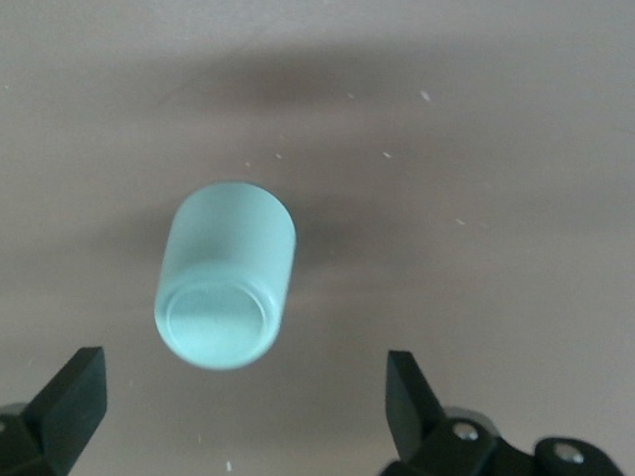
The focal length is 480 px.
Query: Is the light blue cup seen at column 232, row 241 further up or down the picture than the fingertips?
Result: up
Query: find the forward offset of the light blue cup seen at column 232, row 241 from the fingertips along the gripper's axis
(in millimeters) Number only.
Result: 64
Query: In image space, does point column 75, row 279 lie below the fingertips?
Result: no
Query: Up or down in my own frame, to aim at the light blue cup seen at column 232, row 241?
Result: up
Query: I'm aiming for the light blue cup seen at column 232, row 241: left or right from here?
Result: left
